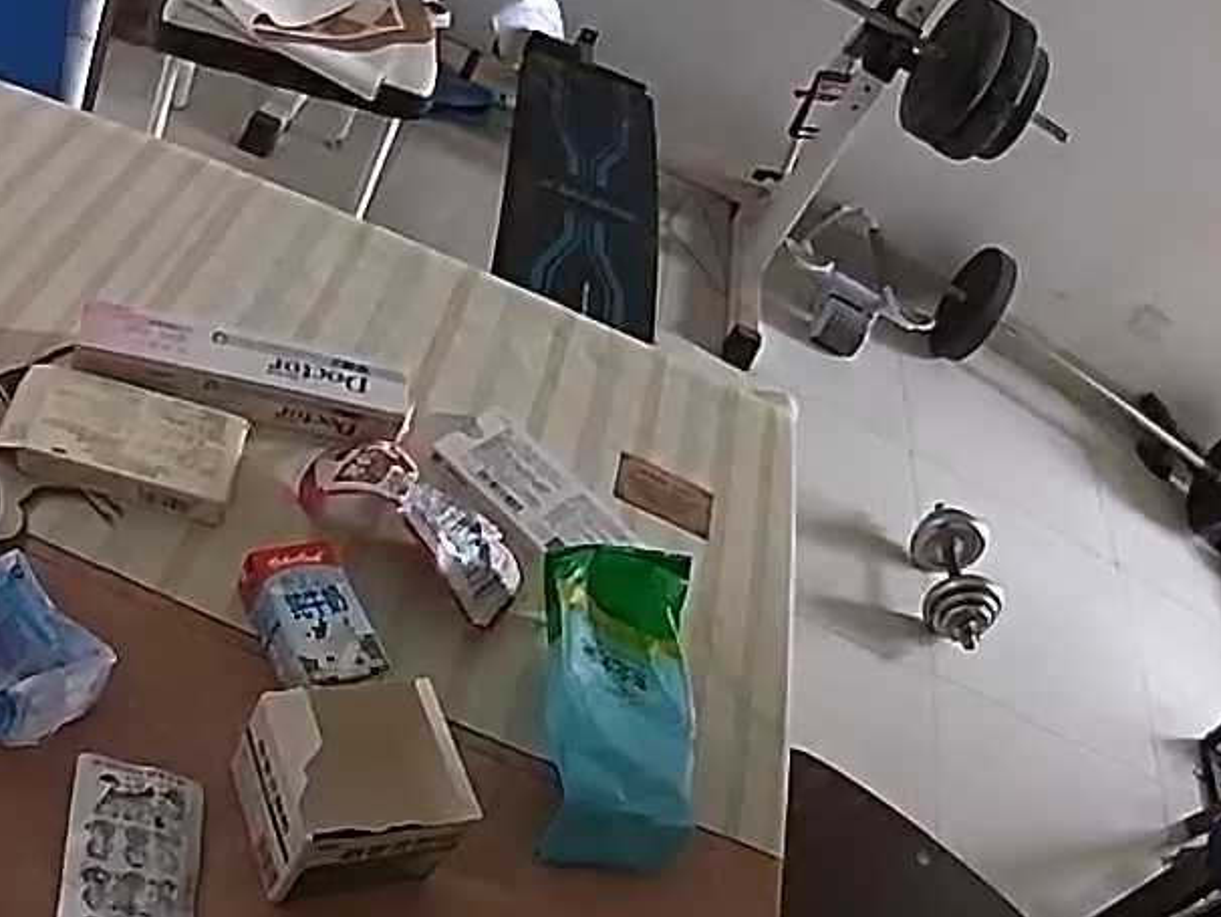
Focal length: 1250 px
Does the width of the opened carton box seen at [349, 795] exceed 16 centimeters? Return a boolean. false
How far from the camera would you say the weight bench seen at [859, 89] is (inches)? 85.3 inches
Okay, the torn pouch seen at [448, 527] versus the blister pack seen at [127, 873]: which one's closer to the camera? the blister pack
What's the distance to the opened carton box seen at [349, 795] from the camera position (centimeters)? 53.5 centimeters
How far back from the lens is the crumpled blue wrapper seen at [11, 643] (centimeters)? 58.7 centimeters
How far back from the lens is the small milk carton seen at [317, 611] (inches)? 25.7 inches
